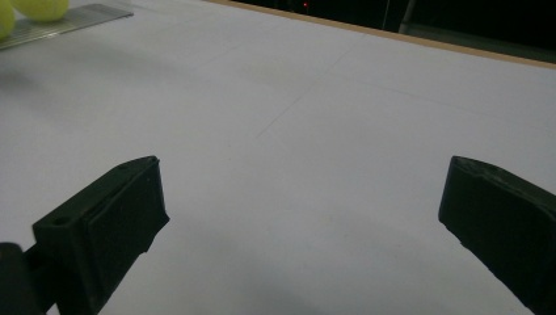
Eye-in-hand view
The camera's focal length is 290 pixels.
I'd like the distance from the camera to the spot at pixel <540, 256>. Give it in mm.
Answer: 65 mm.
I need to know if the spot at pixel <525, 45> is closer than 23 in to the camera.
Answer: No.
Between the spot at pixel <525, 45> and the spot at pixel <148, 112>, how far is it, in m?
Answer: 1.587 m.
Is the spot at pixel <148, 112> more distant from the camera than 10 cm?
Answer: Yes.
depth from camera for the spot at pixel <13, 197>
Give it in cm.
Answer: 16.4 cm.
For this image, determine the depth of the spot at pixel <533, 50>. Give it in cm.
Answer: 121.0 cm.
